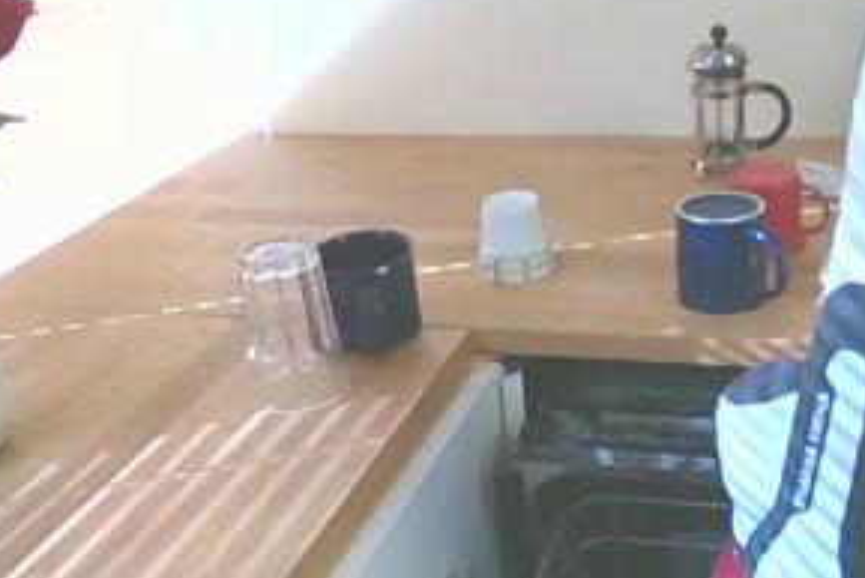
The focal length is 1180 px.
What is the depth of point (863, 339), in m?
0.679
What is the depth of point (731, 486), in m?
0.858
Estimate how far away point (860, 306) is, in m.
0.678
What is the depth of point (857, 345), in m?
0.683
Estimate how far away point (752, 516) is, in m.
0.858
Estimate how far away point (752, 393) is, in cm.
83.7
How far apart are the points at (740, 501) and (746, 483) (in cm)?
1.9
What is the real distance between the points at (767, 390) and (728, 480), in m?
0.076
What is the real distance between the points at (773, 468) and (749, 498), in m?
0.033
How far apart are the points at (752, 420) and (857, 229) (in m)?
0.185
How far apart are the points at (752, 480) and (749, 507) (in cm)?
2.5
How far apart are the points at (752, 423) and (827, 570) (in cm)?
12.7
